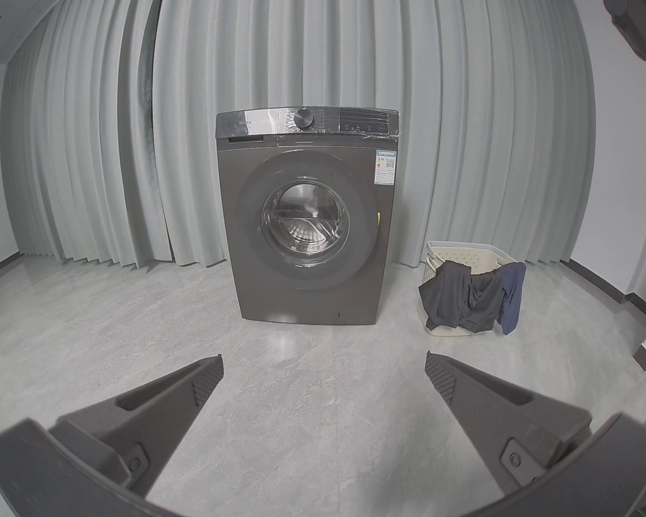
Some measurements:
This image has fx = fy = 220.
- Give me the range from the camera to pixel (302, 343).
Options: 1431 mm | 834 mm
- 834 mm
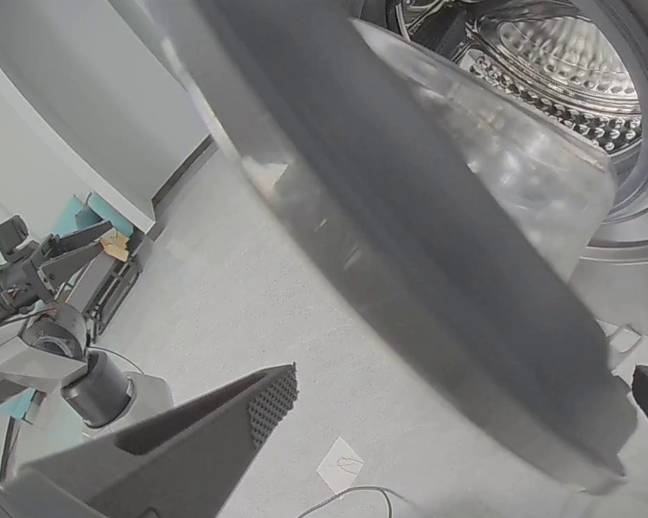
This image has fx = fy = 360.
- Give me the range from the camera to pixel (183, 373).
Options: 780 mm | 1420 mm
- 1420 mm
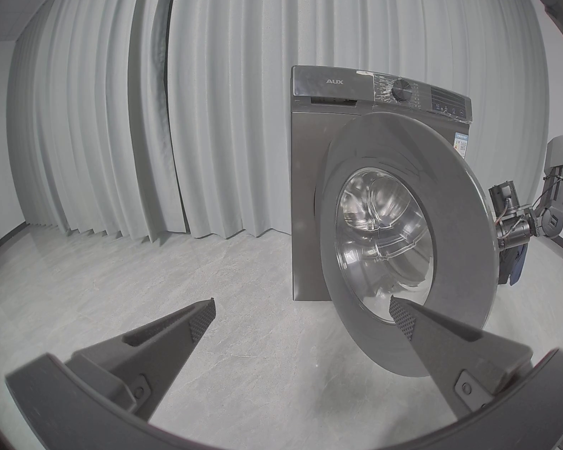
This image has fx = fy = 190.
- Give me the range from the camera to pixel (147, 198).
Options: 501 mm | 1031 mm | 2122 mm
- 1031 mm
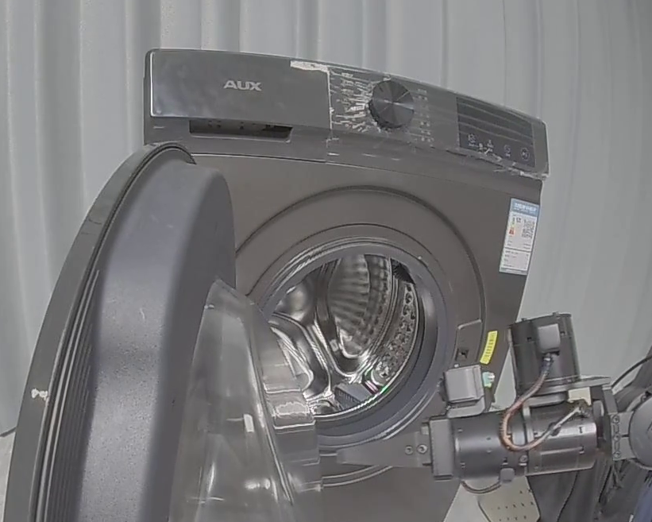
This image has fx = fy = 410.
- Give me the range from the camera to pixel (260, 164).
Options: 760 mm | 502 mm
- 502 mm
